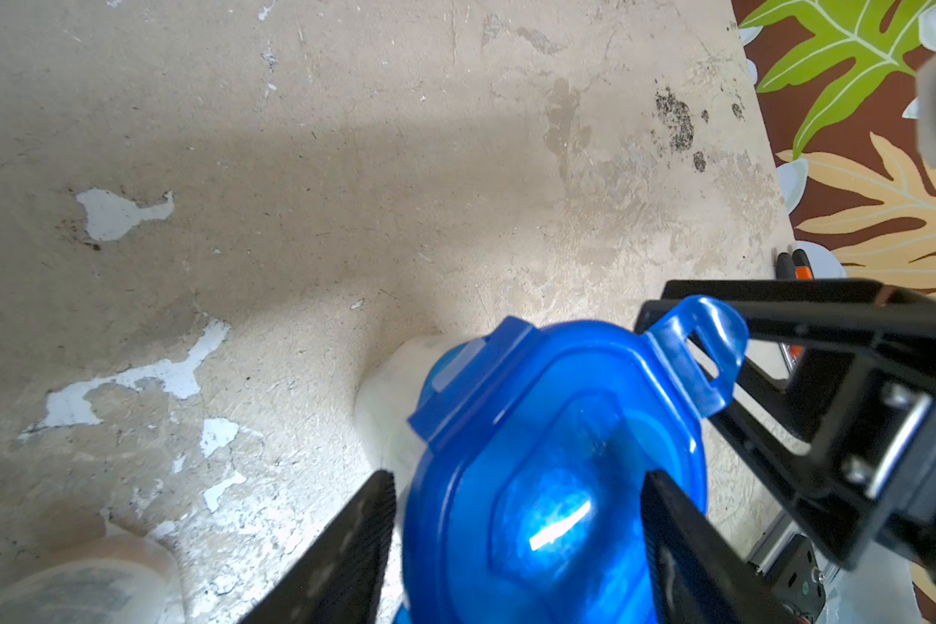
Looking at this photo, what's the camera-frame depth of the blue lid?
8.5 centimetres.

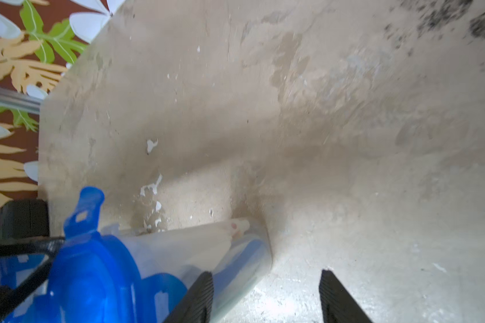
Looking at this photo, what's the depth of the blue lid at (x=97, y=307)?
9.5 centimetres.

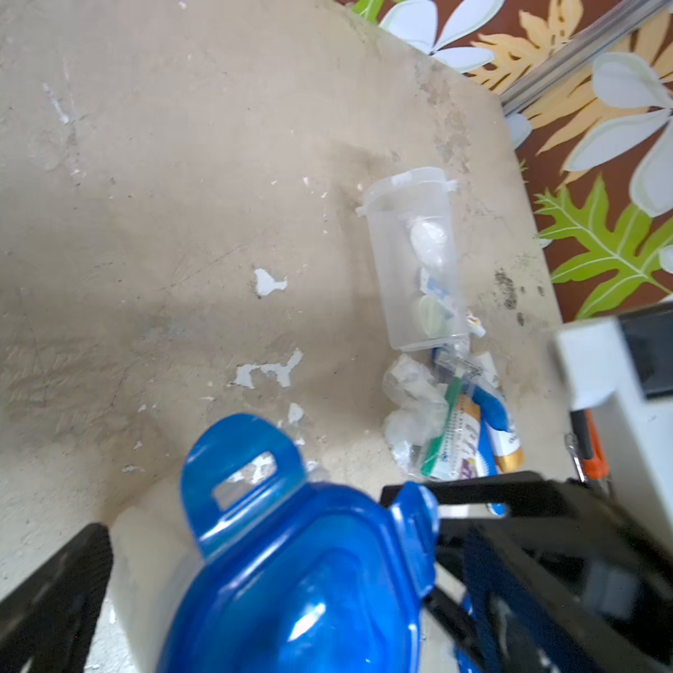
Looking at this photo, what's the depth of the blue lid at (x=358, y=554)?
11.6 centimetres.

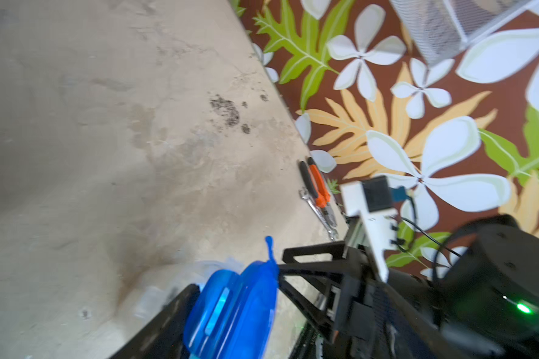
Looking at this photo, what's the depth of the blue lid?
7.8 centimetres.

